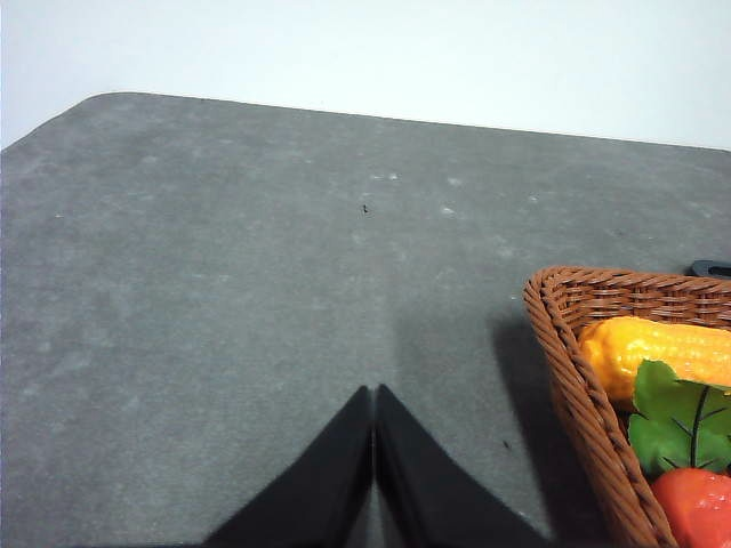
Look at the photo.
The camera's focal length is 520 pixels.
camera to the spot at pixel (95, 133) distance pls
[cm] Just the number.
56.3

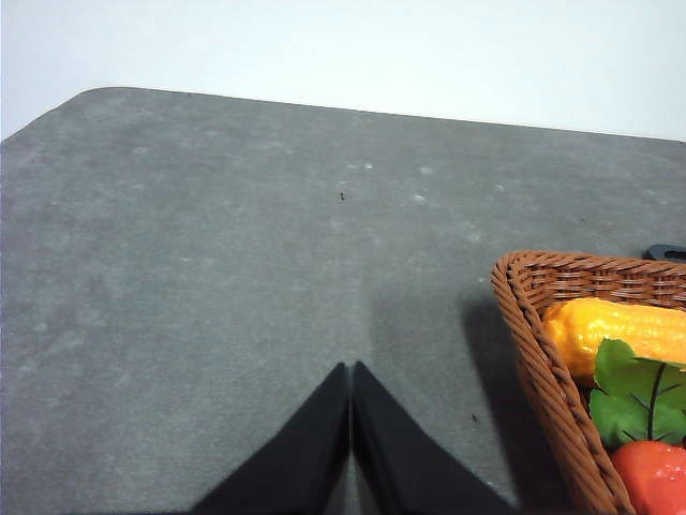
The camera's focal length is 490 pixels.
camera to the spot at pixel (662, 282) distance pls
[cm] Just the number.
30.0

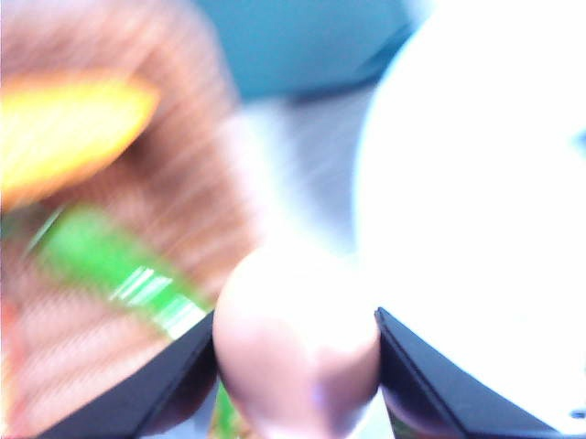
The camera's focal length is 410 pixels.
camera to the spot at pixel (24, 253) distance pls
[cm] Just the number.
22.3

